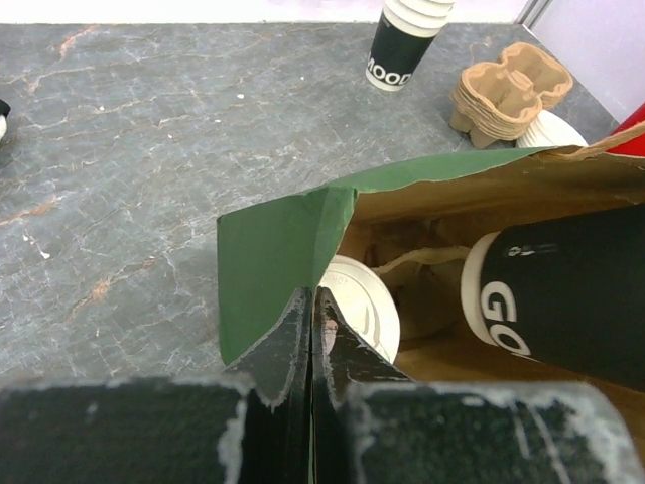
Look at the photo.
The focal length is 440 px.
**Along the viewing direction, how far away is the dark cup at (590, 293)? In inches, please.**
6.3

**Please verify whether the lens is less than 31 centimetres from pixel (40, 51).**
no

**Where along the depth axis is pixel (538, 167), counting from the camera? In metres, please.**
0.158

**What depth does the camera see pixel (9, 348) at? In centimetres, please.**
32.1

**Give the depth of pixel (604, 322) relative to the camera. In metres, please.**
0.155

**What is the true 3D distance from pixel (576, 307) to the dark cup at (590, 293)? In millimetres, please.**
7

